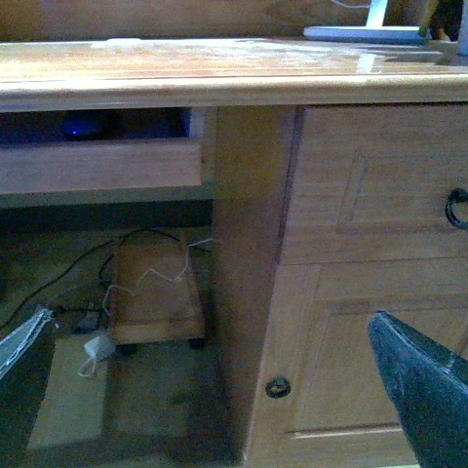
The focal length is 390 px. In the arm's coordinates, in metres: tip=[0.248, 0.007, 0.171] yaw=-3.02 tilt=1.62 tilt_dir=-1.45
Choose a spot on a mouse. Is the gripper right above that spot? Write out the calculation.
Mouse: pixel (85, 126)
Spot straight below the gripper: (208, 325)
Error right in the picture ≈ -0.101 m
Error up in the picture ≈ 0.319 m
Picture right, in the arm's axes = (cos(yaw), sin(yaw)) = (cos(-3.02), sin(-3.02)) = (-0.993, -0.121)
Picture up, in the arm's axes = (-sin(yaw), cos(yaw)) = (0.121, -0.993)
Move = error right × picture right + error up × picture up = -0.101 × (-0.993, -0.121) + 0.319 × (0.121, -0.993) = (0.139, -0.305) m
Target = tip + move = (0.248, 0.007) + (0.139, -0.305) = (0.387, -0.298) m
Distance to move = √(0.139² + (-0.305)²) = 0.335 m
Lined up (within 0.02 m)? 0.335 ≥ 0.02, so no
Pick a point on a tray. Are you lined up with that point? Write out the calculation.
Tray: pixel (32, 166)
Spot straight below the gripper: (208, 325)
Error right in the picture ≈ -0.153 m
Error up in the picture ≈ 0.295 m
Picture right, in the arm's axes = (cos(yaw), sin(yaw)) = (cos(-3.02), sin(-3.02)) = (-0.993, -0.121)
Picture up, in the arm's axes = (-sin(yaw), cos(yaw)) = (0.121, -0.993)
Move = error right × picture right + error up × picture up = -0.153 × (-0.993, -0.121) + 0.295 × (0.121, -0.993) = (0.188, -0.274) m
Target = tip + move = (0.248, 0.007) + (0.188, -0.274) = (0.436, -0.267) m
Distance to move = √(0.188² + (-0.274)²) = 0.332 m
Lined up (within 0.02 m)? 0.332 ≥ 0.02, so no
